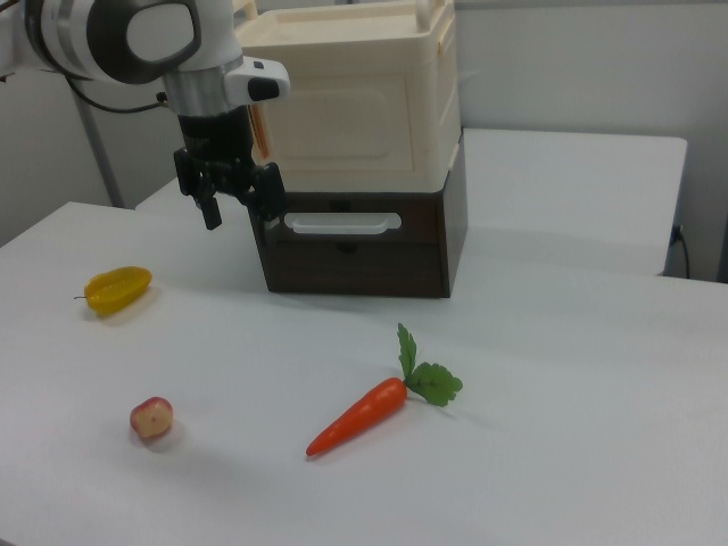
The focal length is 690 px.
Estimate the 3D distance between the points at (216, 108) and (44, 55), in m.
0.165
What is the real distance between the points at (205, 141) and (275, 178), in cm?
8.5
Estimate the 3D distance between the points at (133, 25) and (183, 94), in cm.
11.4
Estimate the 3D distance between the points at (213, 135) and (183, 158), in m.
0.095
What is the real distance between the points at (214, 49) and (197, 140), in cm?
10.1
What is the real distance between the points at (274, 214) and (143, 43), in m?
0.233
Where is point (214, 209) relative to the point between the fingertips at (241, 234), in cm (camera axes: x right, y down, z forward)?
-3.6, -3.2, 1.2
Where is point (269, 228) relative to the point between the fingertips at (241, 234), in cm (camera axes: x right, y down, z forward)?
4.0, -0.5, -4.8
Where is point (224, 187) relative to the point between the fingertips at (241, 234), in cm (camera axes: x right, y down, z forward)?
-1.1, -5.3, -4.9
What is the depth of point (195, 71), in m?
0.689
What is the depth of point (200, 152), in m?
0.749
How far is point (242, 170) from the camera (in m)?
0.766
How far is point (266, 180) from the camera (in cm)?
75.6
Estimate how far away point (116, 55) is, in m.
0.602
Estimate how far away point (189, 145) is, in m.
0.754
